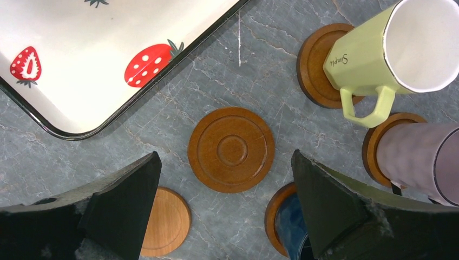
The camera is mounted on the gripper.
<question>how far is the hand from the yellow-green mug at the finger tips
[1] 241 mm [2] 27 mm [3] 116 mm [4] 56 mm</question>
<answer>1</answer>
